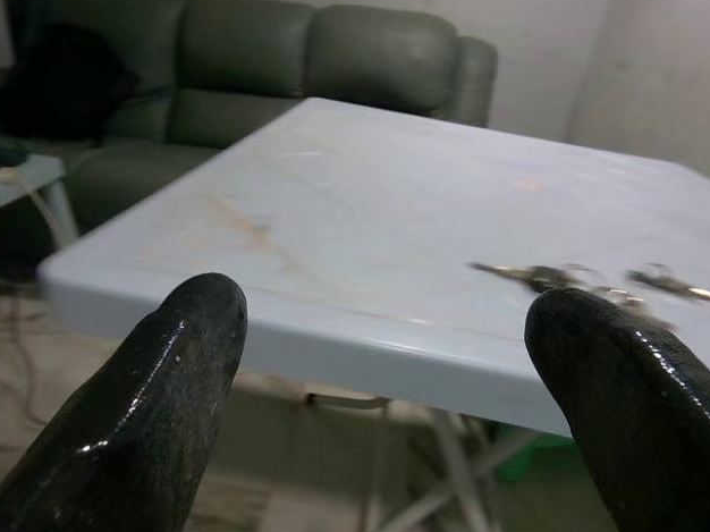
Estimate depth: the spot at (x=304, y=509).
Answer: approx. 88.7 cm
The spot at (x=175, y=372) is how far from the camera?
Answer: approx. 6.6 cm
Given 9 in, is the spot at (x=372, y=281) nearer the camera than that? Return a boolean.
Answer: false
